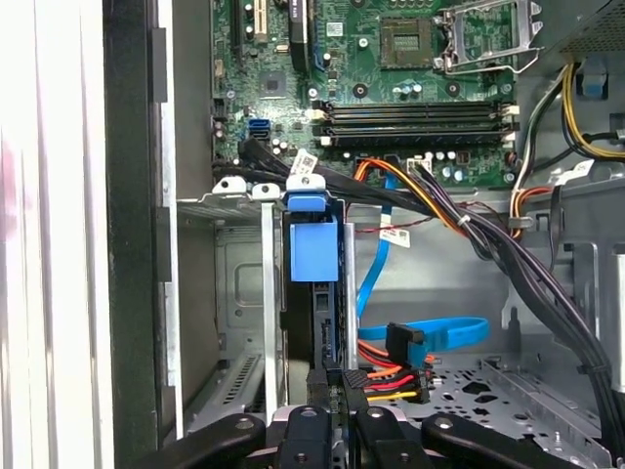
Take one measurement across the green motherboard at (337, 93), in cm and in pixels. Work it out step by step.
Real size ≈ 24.4 cm
Edge pixels: (214, 93), (514, 93)
Apparent size = 514 - 214 = 300 px
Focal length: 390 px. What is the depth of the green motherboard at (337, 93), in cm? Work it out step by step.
Distance = focal length · real size / apparent size = 390 · 24.4 / 300 = 31.7 cm
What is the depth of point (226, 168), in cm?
28.8
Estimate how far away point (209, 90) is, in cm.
30.6
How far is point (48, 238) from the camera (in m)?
0.336
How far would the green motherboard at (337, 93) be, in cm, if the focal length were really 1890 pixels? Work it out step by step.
Distance = focal length · real size / apparent size = 1890 · 24.4 / 300 = 153.7 cm
